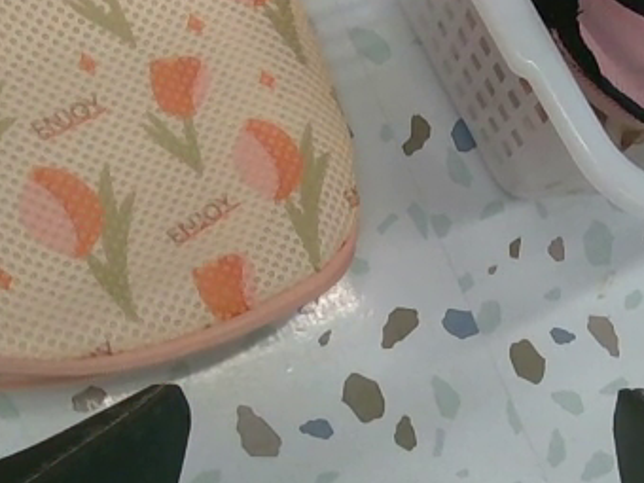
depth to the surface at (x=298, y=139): 25.5 centimeters
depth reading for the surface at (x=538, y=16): 20.5 centimeters
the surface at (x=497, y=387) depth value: 28.4 centimeters
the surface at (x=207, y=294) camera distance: 22.9 centimeters
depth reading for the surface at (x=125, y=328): 22.2 centimeters
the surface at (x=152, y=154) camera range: 24.6 centimeters
